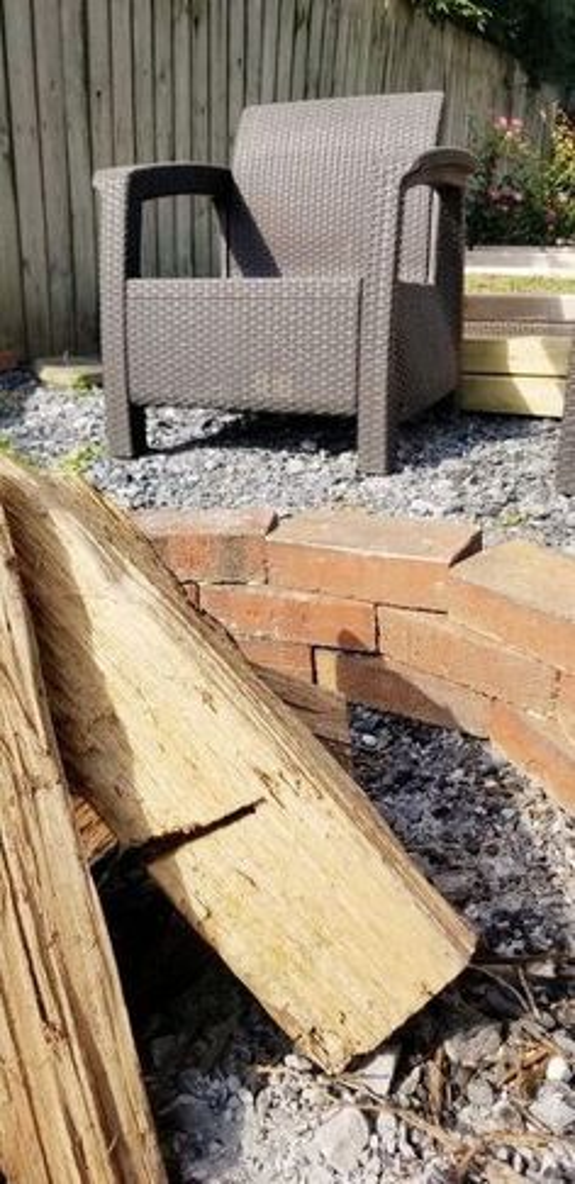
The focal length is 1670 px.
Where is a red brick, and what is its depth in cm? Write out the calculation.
Position in the image: (369, 556)
Edges: (269, 551), (476, 549)
Size in the image = √((476 - 269)² + (551 - 549)²) = 207 px
Physical size ≈ 19.5 cm
Depth = focal length · physical size / size in the image = 1670 · 19.5 / 207 = 157.3 cm
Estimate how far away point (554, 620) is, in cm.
145.5
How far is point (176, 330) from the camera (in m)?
2.107
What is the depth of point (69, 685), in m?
1.266
